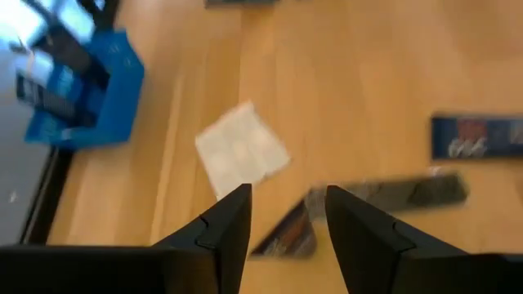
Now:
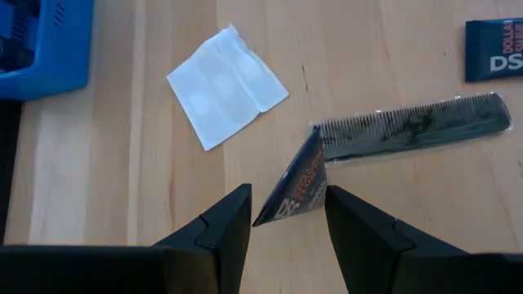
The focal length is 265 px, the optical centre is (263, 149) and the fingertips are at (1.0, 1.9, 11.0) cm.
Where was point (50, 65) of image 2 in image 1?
[107, 126]
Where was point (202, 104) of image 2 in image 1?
[220, 163]
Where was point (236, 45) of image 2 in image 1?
[253, 118]
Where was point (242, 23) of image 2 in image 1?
[259, 100]
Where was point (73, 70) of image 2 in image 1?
[121, 128]
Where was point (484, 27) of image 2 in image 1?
[444, 122]
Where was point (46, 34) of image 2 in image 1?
[109, 103]
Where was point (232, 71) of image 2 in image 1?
[246, 139]
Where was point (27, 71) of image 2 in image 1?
[90, 130]
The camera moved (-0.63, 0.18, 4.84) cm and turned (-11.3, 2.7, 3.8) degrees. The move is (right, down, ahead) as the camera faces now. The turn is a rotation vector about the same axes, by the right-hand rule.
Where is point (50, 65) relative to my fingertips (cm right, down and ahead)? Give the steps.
Match in image 1: (107, 126)
Lens distortion: small
With the camera's turn undone = (107, 126) rotated by (11.3, -2.7, -3.8) degrees = (81, 82)
Disparity in x = 81 - 50 = 31 px
Pixels from centre = 81 - 263 = -182 px
Depth = (focal length * move right - pixels from centre * move ahead) / disparity = (265 * (-0.63) - (-182) * 4.84) / 31 = (-166.95 - (-880.88)) / 31 = 713.93 / 31 = 23.0 cm
Right of the camera ≈ -18.8 cm
Down from the camera ≈ -7.4 cm
Offset = (right, down, depth) - fingertips = (-18.8, -7.4, 23.0) - (1.0, 1.9, 11.0) = (-19.8, -9.3, 12.0) cm
Would closing now pinch that exact spot? no
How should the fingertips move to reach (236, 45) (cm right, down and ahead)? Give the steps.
Match in image 1: (253, 118)
Lens distortion: small
With the camera's turn undone = (253, 118) rotated by (11.3, -2.7, -3.8) degrees = (236, 64)
Disparity in y = 64 - 45 = 19 px
Pixels from centre = 64 - 149 = -85 px
Depth = (focal length * move down - pixels from centre * move ahead) / disparity = (265 * 0.18 - (-85) * 4.84) / 19 = (47.7 - (-411.4)) / 19 = 459.1 / 19 = 24.2 cm
Right of the camera = (x - centre x) * depth / focal length = (236 - 263) * 24.2 / 265 = -2.5 cm
Down from the camera = (y - centre y) * depth / focal length = (45 - 149) * 24.2 / 265 = -9.5 cm
Offset = (right, down, depth) - fingertips = (-2.5, -9.5, 24.2) - (1.0, 1.9, 11.0) = (-3.5, -11.4, 13.2) cm
Would closing now pinch that exact spot? no
